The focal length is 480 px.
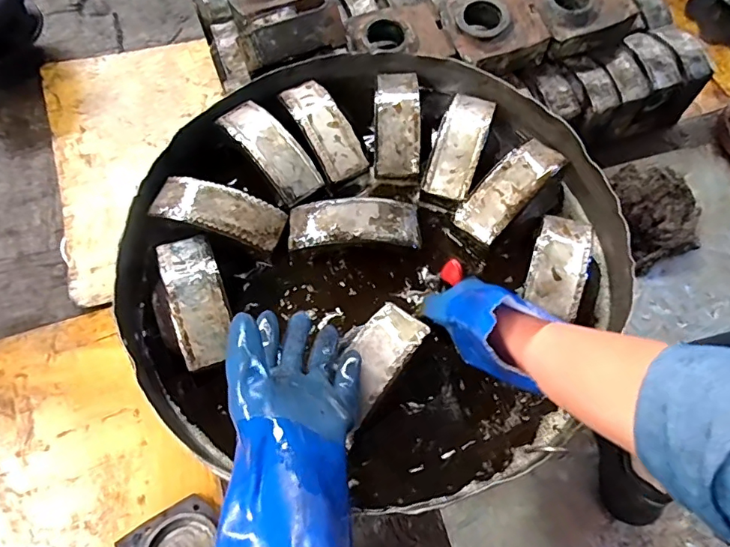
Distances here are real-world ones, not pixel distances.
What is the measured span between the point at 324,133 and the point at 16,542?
90.2cm

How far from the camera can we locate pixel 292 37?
0.871 metres

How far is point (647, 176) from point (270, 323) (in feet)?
2.880

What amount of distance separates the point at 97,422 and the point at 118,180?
550mm

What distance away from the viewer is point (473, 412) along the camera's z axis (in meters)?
0.538

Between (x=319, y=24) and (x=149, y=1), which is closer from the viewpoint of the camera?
(x=319, y=24)

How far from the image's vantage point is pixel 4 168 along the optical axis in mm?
1162

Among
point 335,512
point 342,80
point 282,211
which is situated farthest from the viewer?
point 342,80

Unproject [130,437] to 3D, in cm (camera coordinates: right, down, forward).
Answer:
(-44.0, 30.7, 90.4)

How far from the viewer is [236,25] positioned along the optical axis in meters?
1.037

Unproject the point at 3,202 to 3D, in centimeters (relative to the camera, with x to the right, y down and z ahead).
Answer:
(-84.2, -16.5, 112.2)

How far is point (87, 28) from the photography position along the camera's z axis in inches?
53.85

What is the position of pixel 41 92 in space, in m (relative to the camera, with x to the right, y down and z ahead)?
(-0.831, -0.465, 1.238)

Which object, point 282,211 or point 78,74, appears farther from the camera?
point 78,74

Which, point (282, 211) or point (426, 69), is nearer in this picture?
point (282, 211)

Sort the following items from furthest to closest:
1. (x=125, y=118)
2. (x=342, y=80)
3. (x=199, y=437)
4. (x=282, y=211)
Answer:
(x=125, y=118) → (x=342, y=80) → (x=282, y=211) → (x=199, y=437)

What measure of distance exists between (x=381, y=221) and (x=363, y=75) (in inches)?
9.95

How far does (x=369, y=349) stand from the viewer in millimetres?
507

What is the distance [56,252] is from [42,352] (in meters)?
0.223

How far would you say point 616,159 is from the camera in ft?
3.742

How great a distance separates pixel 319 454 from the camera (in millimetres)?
346

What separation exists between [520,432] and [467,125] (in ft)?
1.252

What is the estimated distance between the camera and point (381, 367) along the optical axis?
1.627ft
